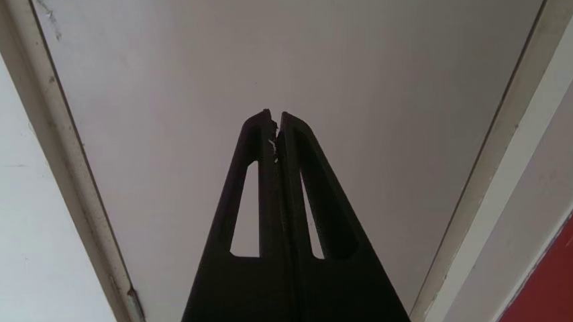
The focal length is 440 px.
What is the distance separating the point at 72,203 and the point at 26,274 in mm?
192

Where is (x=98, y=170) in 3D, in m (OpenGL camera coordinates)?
(-0.242, -0.012, -0.540)

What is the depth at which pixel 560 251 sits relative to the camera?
61.8 centimetres

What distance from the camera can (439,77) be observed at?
490 mm

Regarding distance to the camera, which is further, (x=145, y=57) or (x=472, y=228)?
(x=472, y=228)

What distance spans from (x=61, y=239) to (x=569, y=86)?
2.108ft

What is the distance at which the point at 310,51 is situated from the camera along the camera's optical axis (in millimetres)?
453

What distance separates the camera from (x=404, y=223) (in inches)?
25.75

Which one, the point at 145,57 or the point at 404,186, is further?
the point at 404,186

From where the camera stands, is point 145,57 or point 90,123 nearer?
point 145,57

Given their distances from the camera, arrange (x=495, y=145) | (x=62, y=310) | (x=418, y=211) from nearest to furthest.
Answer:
(x=495, y=145) < (x=418, y=211) < (x=62, y=310)

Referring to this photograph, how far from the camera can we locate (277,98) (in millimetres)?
488

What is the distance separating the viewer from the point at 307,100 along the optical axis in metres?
0.493

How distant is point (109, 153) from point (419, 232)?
1.492ft

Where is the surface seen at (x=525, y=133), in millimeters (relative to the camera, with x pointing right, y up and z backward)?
(274, 32, -533)

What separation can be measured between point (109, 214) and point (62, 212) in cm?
6.5

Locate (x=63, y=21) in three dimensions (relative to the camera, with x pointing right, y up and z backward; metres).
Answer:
(-0.220, 0.139, -0.403)

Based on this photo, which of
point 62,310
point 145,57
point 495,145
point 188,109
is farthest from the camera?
point 62,310

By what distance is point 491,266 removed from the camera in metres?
0.676

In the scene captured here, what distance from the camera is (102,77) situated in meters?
0.449

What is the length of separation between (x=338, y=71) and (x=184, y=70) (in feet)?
0.540

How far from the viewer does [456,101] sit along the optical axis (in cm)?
51.3

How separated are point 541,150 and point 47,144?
568 mm
